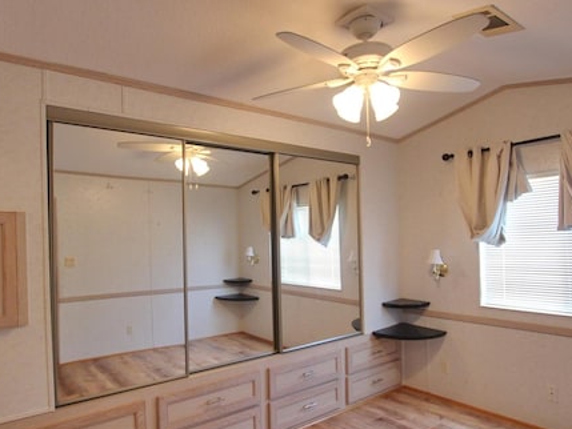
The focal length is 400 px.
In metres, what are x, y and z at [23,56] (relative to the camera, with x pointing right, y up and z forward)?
(-1.38, 0.82, 2.14)

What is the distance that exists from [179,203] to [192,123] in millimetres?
561

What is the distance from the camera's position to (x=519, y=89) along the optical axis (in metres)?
3.31

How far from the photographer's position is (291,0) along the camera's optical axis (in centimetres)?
195

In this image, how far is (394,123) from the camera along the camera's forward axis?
3.78 metres

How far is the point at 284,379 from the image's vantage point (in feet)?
10.1

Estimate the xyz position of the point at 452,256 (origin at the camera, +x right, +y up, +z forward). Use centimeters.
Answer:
(156, -40, 373)

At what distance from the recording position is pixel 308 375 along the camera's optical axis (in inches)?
128

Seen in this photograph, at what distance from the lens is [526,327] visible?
322 cm

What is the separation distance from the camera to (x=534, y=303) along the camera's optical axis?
324cm

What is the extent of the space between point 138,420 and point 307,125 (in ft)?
8.44

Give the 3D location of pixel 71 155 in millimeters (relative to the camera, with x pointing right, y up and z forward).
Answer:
(-1294, 351, 2415)

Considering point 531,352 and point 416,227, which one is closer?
point 531,352

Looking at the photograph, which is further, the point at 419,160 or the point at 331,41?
the point at 419,160

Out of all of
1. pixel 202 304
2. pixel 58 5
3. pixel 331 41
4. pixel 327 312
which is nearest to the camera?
pixel 58 5

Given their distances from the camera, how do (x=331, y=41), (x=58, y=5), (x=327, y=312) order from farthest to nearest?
(x=327, y=312) > (x=331, y=41) > (x=58, y=5)

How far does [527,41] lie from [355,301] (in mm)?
2398

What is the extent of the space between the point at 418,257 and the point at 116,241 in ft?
9.26

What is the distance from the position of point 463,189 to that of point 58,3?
125 inches

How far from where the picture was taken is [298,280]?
3456mm

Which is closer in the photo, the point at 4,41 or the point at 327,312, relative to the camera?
the point at 4,41

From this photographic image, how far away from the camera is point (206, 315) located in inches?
119

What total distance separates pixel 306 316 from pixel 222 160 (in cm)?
151
